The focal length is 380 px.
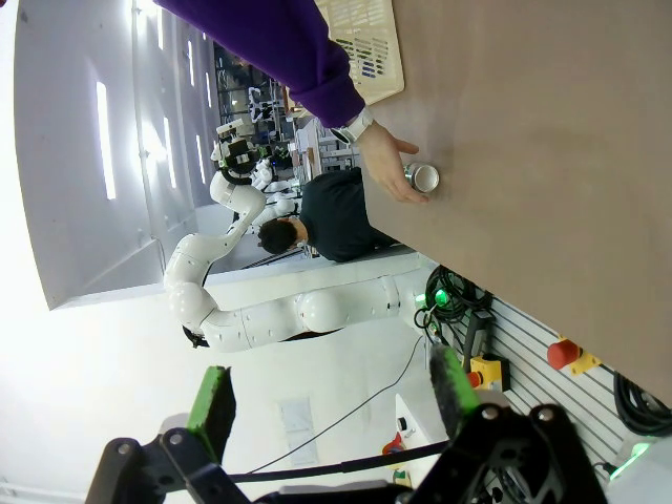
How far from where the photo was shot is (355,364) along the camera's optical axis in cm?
207.4

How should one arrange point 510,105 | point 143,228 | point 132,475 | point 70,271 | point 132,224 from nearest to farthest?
point 132,475
point 510,105
point 70,271
point 132,224
point 143,228

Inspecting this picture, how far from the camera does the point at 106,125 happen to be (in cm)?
284.9

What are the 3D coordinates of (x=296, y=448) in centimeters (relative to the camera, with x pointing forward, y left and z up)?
(210.7, 23.9, -116.4)

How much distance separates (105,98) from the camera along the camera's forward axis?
9.103 ft

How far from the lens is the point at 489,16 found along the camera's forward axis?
0.37 m

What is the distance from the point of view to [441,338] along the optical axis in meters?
0.97

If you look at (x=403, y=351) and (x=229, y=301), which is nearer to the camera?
(x=229, y=301)

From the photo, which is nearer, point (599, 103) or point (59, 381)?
point (599, 103)

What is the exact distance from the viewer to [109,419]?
1.95 metres

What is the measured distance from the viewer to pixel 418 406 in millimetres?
1162

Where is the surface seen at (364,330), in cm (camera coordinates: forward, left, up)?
(203.2, -16.0, -38.8)

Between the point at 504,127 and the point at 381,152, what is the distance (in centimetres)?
21.6

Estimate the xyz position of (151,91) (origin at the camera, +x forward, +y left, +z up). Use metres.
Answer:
(4.012, 2.305, 2.098)

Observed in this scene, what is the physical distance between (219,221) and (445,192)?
18.940 ft

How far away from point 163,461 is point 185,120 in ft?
19.96

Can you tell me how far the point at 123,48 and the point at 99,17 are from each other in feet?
2.19

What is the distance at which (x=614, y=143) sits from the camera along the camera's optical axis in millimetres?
257

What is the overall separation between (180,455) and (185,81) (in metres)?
6.44

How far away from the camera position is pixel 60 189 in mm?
2101

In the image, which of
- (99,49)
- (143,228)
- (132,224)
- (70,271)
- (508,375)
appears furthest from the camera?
(143,228)

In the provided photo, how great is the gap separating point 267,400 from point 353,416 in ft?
1.74

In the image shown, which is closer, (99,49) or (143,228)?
(99,49)
